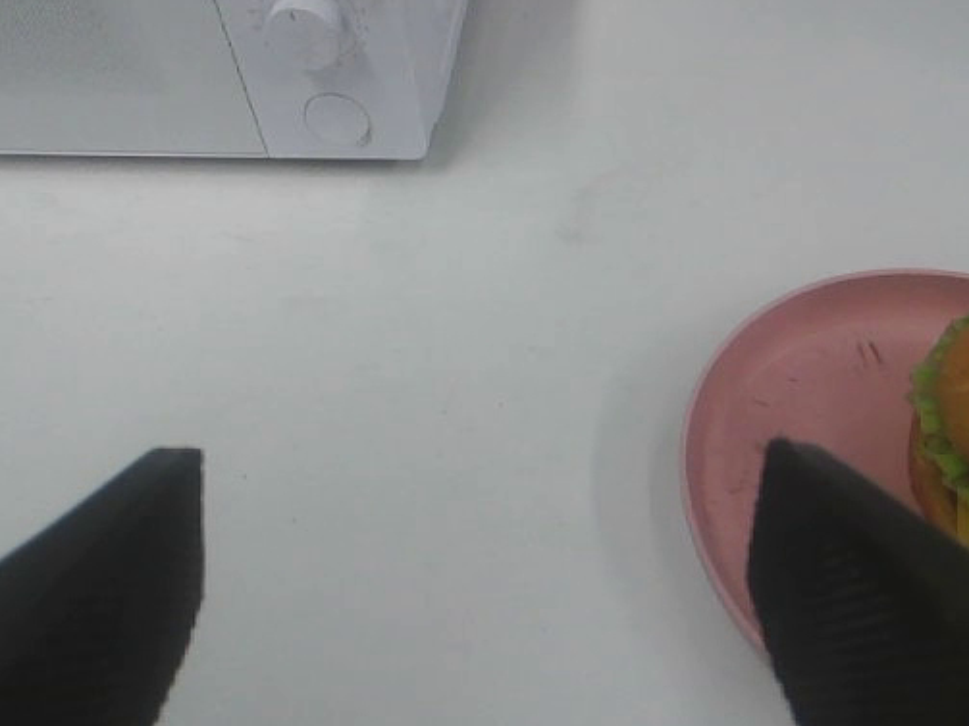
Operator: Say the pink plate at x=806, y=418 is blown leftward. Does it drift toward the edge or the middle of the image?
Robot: The middle.
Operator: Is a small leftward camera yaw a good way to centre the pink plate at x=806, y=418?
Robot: No.
